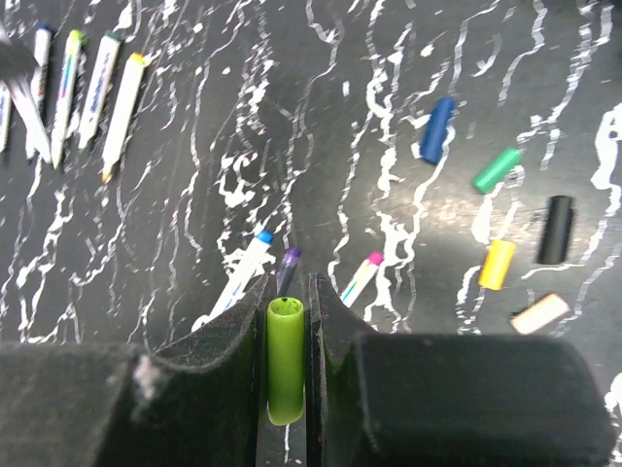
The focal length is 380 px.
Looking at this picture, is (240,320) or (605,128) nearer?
(240,320)

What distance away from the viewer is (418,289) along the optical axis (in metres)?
0.258

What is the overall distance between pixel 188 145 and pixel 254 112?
0.065 metres

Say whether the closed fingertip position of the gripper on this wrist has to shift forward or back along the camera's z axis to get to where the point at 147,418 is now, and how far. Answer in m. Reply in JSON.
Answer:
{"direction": "back", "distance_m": 0.114}

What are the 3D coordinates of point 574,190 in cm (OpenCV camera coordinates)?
(15.9, -2.8, 22.8)

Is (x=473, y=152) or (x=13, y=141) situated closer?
(x=473, y=152)

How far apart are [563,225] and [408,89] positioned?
13.0cm

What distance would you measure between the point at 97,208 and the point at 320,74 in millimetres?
234

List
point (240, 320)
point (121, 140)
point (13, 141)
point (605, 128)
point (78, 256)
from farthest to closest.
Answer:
point (13, 141) > point (78, 256) > point (121, 140) > point (605, 128) > point (240, 320)

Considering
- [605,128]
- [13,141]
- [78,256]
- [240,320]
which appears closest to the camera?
[240,320]

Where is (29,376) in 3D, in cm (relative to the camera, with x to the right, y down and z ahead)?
(-2.4, 1.2, 3.2)

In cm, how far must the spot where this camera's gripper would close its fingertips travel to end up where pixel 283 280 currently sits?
13.5

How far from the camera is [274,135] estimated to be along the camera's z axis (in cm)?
29.2

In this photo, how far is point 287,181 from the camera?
0.946 feet

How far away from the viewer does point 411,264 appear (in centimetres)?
25.9

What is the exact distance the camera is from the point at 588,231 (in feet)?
0.741

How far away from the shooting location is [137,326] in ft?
1.094

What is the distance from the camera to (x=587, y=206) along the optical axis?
226 mm

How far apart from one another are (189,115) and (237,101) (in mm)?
46

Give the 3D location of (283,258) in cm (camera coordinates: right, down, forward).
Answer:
(-2.1, 1.6, 28.9)

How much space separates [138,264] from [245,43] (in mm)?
205

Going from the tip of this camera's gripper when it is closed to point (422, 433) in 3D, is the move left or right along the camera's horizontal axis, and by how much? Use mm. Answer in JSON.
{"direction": "right", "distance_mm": 17}

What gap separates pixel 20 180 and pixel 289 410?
1.328 ft

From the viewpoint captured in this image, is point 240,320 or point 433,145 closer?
point 240,320

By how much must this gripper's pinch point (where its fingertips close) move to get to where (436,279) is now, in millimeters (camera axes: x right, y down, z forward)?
(91, 11, 104)

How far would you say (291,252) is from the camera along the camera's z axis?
28.0cm

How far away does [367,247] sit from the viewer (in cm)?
26.9
